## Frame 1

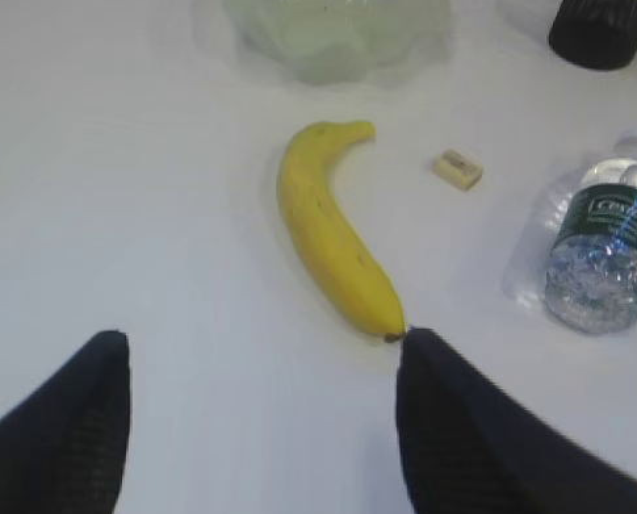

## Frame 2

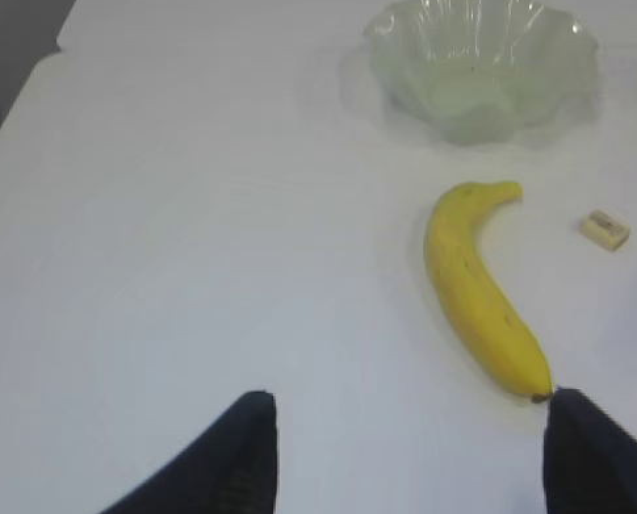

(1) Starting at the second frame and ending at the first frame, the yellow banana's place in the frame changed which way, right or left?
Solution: Left
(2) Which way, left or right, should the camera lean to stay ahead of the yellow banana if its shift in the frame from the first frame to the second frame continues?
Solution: Right
